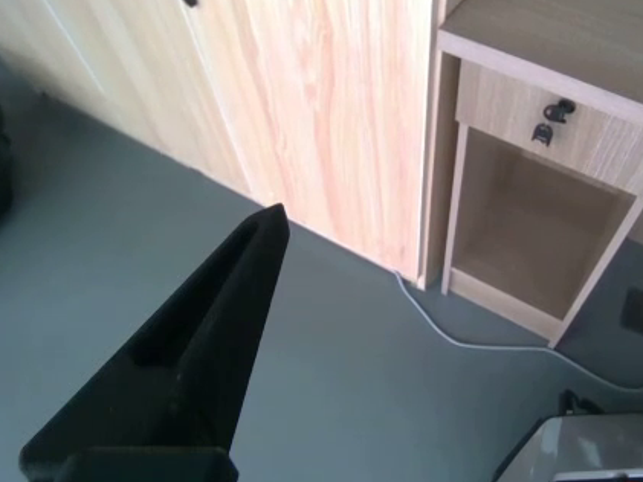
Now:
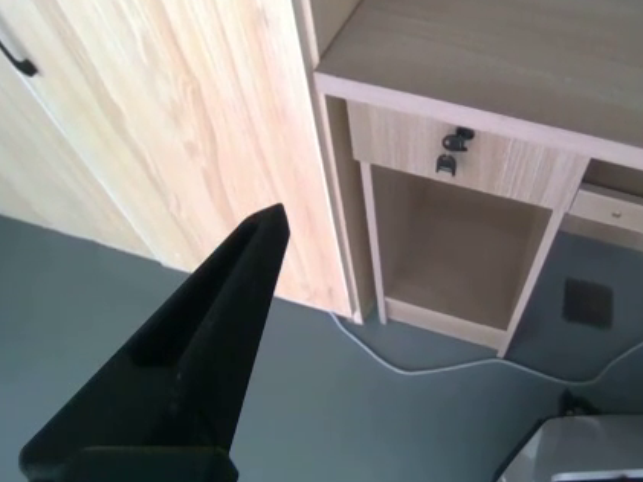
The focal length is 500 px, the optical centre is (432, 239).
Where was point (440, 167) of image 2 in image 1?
[536, 136]
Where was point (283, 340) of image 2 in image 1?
[349, 292]
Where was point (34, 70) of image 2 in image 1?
[195, 2]
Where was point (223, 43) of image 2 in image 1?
out of view
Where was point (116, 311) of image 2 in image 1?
[207, 238]
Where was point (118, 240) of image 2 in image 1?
[222, 172]
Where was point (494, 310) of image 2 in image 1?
[553, 298]
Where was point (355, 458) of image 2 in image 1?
[397, 412]
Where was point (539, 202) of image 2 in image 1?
[625, 186]
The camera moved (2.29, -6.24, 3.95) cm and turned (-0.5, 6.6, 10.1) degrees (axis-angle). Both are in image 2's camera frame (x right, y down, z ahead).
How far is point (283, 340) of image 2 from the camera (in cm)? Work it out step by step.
In image 1: (349, 292)
Lens distortion: small
With the camera's turn undone = (349, 292) rotated by (0.5, -6.6, -10.1) degrees = (299, 308)
Shift in y = 308 − 340 = -32 px
Pixels from centre = 308 − 239 = 69 px
Depth = (focal length × move down − pixels from centre × move ahead) / shift = (500 × (-6.24) − 69 × 3.95) / (-32) = (-3120 − 272.55) / (-32) = -3392.55 / (-32) = 106.0 cm
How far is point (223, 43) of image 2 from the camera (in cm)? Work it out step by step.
In image 1: out of view, so can't triangulate
Depth ≈ 51.8 cm
